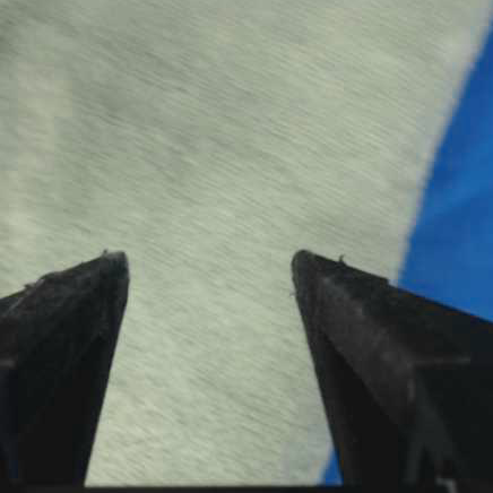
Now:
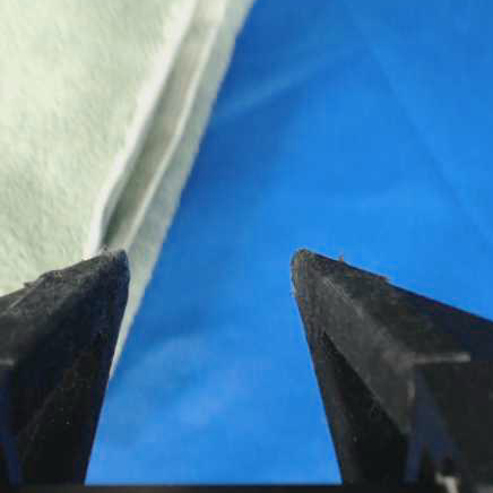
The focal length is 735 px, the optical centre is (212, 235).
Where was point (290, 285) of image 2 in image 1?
hidden
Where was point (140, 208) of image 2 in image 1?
hidden
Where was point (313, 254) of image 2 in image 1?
on the gripper
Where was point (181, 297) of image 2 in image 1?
hidden
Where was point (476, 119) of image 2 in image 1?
out of view
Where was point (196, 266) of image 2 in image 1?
hidden
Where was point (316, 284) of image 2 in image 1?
on the gripper
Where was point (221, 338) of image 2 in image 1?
hidden
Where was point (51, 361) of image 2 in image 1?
on the gripper
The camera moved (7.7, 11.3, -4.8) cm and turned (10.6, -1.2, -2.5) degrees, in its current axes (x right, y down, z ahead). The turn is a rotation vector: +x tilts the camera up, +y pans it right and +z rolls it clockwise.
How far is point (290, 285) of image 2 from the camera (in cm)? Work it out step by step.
In image 1: hidden, so can't triangulate
Depth by eye: about 32.9 cm
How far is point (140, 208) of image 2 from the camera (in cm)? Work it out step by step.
In image 1: hidden, so can't triangulate
Depth by eye: about 30.3 cm
